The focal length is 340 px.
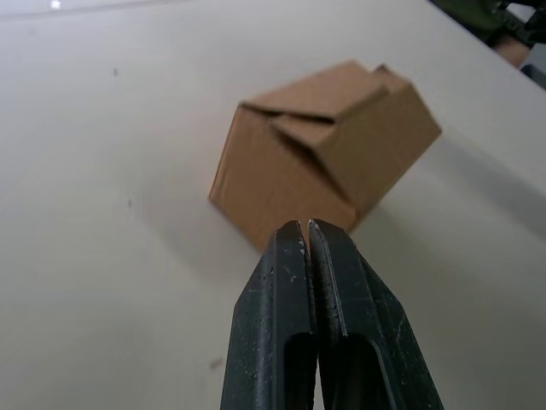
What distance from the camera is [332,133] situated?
0.142m

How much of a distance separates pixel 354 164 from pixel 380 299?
8.5 centimetres

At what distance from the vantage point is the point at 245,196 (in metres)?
0.164

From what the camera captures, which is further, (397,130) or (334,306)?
(397,130)

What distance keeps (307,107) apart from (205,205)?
7.5cm

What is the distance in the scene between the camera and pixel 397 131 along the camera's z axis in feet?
0.563

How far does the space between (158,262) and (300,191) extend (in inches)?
2.89

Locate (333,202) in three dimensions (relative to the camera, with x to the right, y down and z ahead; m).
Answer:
(0.024, -0.001, 0.135)

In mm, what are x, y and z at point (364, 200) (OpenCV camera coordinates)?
(37, -1, 137)

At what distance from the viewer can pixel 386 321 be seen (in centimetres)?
6.1

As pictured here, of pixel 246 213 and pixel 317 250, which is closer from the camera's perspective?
pixel 317 250

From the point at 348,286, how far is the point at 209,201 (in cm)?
13.1

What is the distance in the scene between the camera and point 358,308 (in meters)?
0.061

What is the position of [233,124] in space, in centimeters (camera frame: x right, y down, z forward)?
(-1.8, -3.5, 15.0)

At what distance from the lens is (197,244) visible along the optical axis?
16.7cm

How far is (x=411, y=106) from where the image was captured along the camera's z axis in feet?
0.618

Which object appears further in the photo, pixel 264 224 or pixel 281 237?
pixel 264 224

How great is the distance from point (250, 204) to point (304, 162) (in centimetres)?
4.0

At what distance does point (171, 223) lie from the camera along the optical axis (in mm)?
169

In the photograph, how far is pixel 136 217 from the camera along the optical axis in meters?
0.164
